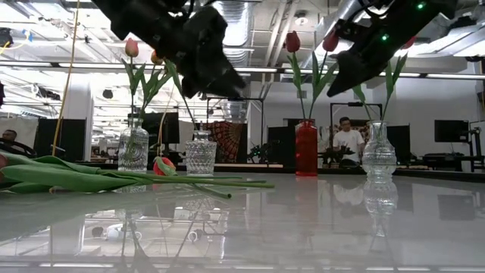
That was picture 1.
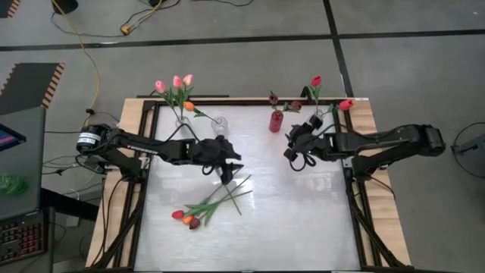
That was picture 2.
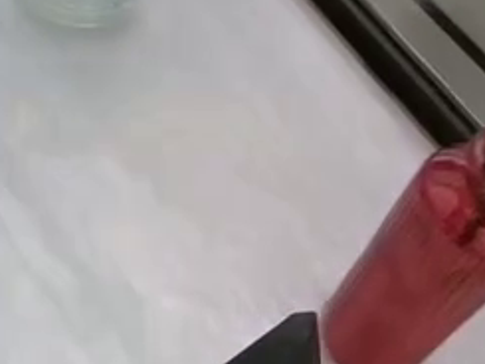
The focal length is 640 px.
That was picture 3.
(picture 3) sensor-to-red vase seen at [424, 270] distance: 212 millimetres
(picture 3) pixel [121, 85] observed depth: 365 millimetres
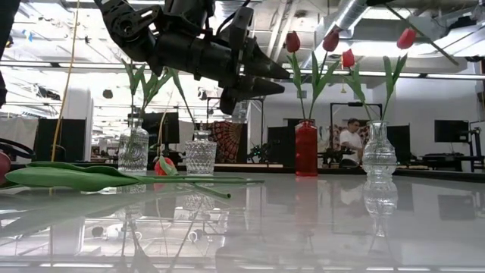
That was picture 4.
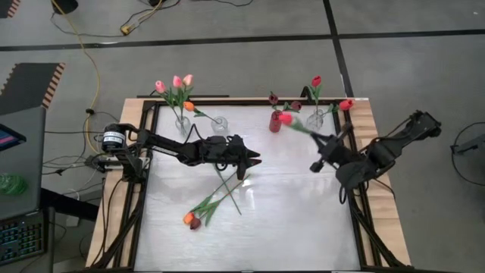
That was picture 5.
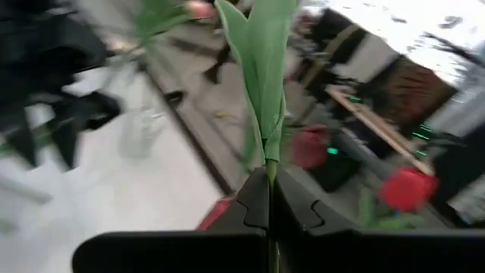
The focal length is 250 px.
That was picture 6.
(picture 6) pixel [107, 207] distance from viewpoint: 396 millimetres
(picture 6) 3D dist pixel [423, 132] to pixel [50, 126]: 3429 millimetres
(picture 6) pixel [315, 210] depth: 68 millimetres
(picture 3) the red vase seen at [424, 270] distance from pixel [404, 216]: 20 millimetres
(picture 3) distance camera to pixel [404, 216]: 217 millimetres
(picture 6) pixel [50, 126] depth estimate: 269 millimetres
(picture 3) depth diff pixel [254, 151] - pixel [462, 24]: -1651 millimetres
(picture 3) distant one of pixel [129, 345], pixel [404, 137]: pixel [404, 137]
